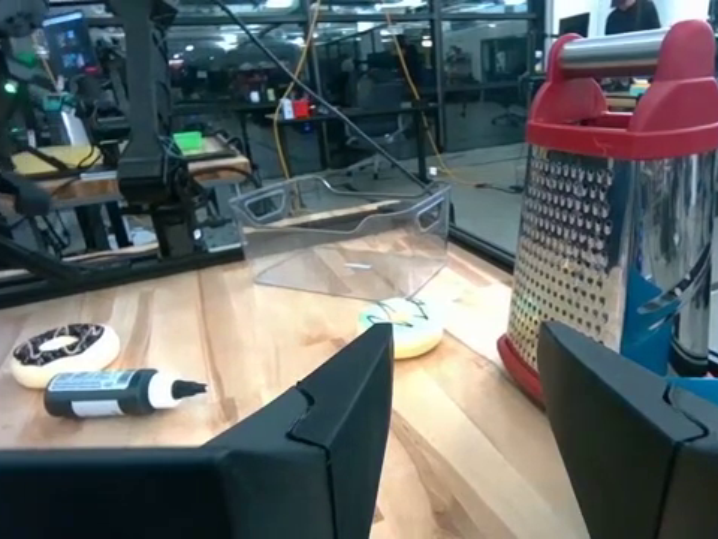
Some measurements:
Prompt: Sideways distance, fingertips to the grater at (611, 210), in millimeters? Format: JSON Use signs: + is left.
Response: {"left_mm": -92}

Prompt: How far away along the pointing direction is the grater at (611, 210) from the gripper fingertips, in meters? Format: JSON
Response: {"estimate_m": 0.178}

